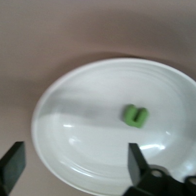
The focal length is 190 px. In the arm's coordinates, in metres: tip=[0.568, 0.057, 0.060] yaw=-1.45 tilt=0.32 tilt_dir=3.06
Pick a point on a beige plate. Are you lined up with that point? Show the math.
Beige plate: at (74, 122)
Going straight down, the gripper lands at: (83, 110)
Error right in the image ≈ -0.011 m
Error up in the image ≈ -0.018 m
Image right, in the arm's axes = (cos(yaw), sin(yaw)) = (cos(-1.45), sin(-1.45)) = (0.121, -0.993)
Image up, in the arm's axes = (-sin(yaw), cos(yaw)) = (0.993, 0.121)
Move = error right × image right + error up × image up = -0.011 × (0.121, -0.993) + (-0.018) × (0.993, 0.121) = (-0.019, 0.009) m
New position = tip + move = (0.568, 0.057) + (-0.019, 0.009) = (0.549, 0.066) m
Distance to move = √((-0.019)² + 0.009²) = 0.021 m
Lined up (within 0.02 m)? 0.021 ≥ 0.02, so no
